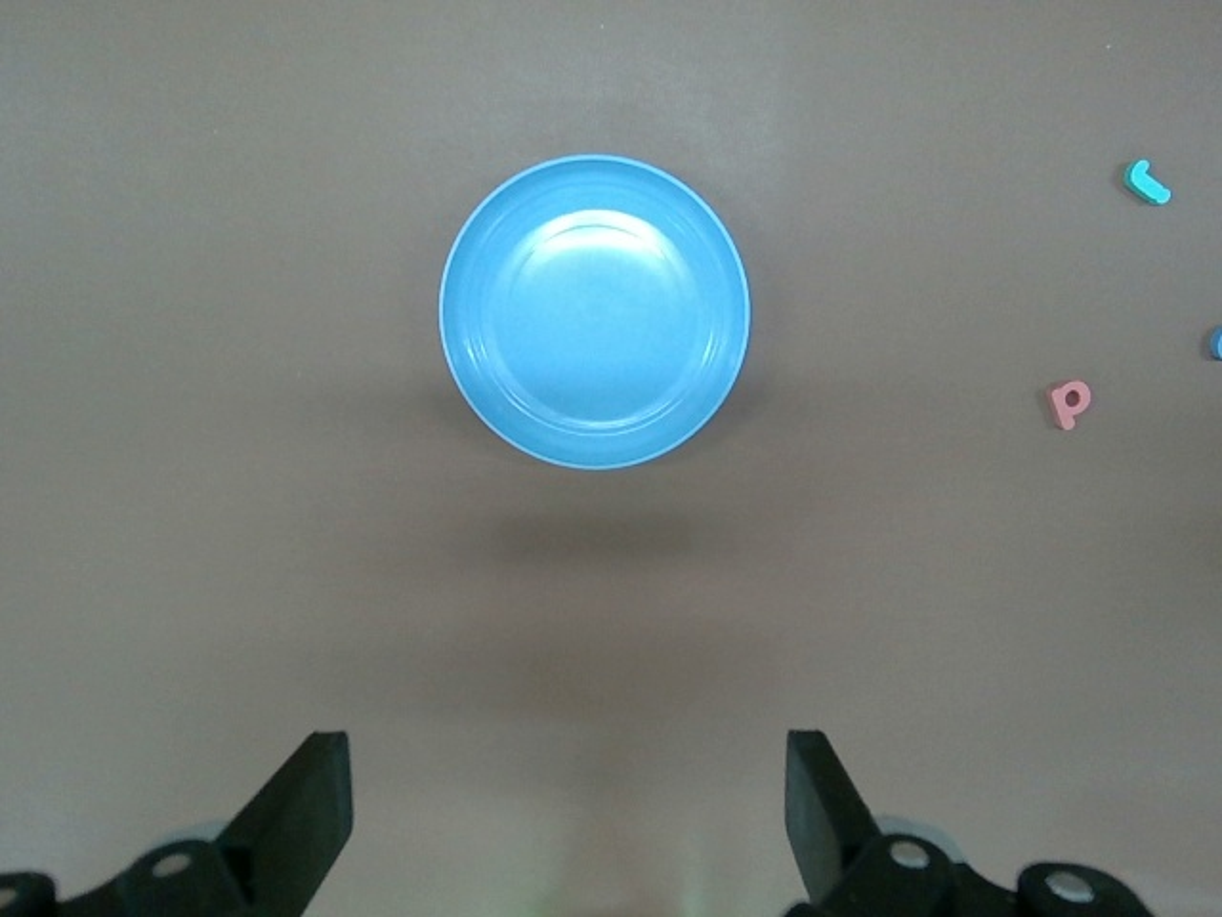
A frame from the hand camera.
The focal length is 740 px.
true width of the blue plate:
20 cm.
